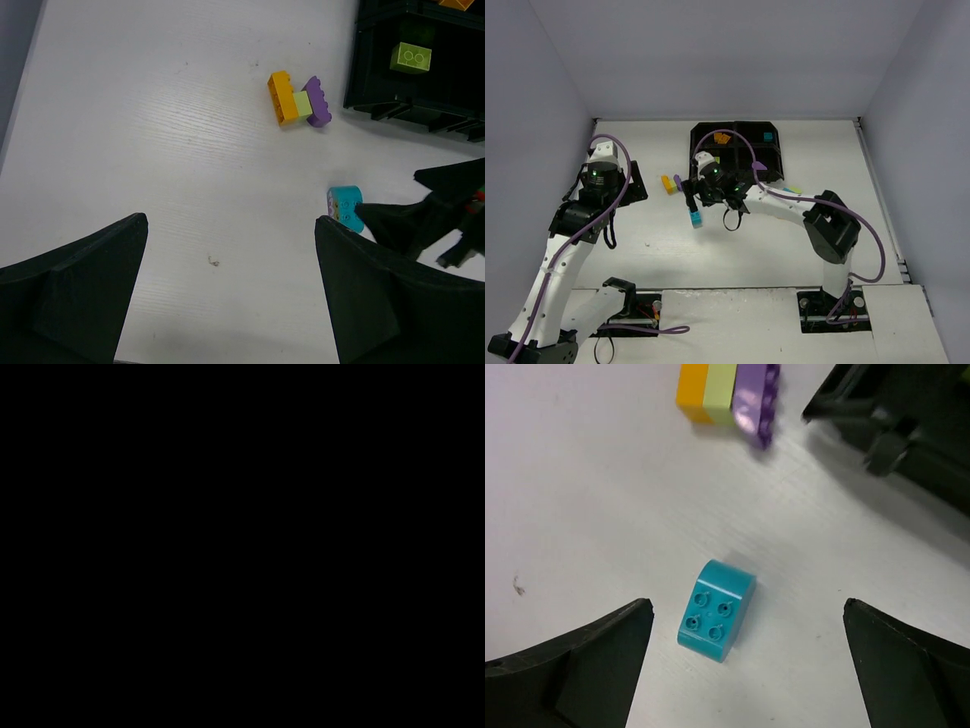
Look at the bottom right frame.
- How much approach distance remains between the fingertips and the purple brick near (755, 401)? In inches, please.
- Roughly 5.0 in ahead of the tips.
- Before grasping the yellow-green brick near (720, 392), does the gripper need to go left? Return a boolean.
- True
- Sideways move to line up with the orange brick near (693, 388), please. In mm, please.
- Looks like 35 mm to the left.
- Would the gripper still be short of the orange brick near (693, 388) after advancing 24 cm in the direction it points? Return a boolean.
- False
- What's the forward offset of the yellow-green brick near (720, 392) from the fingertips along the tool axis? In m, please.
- I'd say 0.135 m.
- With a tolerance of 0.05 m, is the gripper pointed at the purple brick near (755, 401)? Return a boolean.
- True
